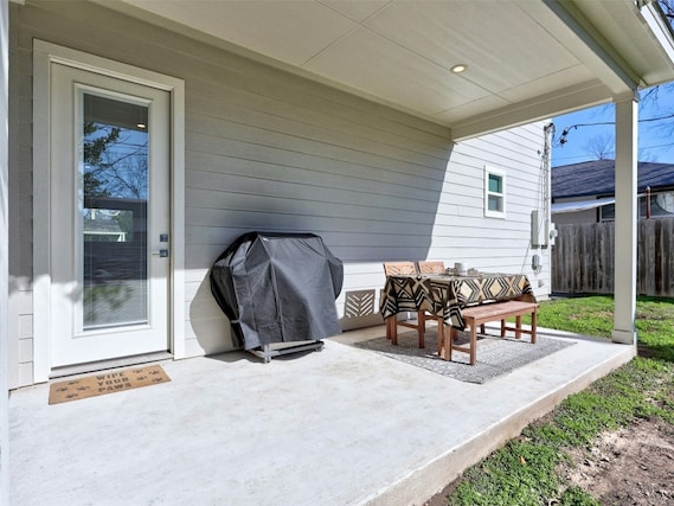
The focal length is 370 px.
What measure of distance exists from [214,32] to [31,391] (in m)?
3.04

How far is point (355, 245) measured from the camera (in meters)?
4.43

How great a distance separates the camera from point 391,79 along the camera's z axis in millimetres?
4047

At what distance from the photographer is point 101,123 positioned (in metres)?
2.84

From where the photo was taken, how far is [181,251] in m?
3.10

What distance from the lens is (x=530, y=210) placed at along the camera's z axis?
23.8ft

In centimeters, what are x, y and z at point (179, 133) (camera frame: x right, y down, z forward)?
(-132, -100, 307)

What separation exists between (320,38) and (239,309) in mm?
2418

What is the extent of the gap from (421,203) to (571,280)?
18.6ft

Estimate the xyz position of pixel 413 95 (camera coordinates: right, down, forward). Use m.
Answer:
(0.92, -1.89, 4.45)

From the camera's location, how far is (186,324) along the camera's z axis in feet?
10.4

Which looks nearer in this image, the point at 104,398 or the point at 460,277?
the point at 104,398

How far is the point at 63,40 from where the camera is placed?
260 cm

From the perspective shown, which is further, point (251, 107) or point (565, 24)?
point (251, 107)

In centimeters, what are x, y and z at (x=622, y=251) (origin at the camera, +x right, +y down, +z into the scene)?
(300, -1, 394)

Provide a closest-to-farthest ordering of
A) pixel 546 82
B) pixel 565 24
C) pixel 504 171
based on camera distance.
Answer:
pixel 565 24, pixel 546 82, pixel 504 171

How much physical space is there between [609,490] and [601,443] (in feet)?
1.45

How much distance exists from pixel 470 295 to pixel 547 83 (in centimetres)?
268

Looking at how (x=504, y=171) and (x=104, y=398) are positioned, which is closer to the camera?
(x=104, y=398)

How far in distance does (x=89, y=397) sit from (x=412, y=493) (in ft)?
6.77

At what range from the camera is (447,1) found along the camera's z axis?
9.05 feet

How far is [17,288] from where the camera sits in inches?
96.9

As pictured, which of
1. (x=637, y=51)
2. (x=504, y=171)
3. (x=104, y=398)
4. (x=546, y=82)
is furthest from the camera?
(x=504, y=171)
